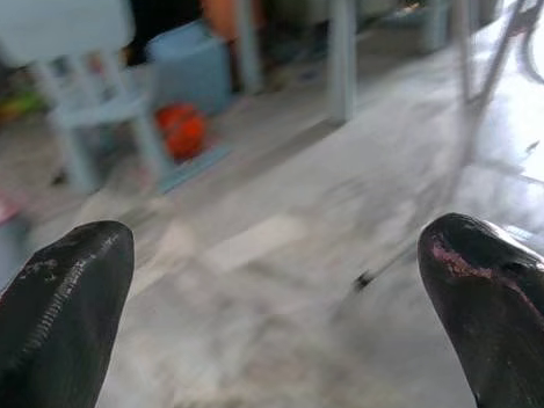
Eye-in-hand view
Pixel x=350, y=366 lies at roughly 92.2 centimetres from the camera.
In terms of distance to the camera, between pixel x=185, y=359 and pixel x=120, y=270 the larger belongs to pixel x=185, y=359.
The Euclidean distance from pixel x=185, y=359 to pixel x=390, y=391 measures 41.3 centimetres.
The estimated distance from pixel x=120, y=270 to pixel x=350, y=366 is 90.1 centimetres.
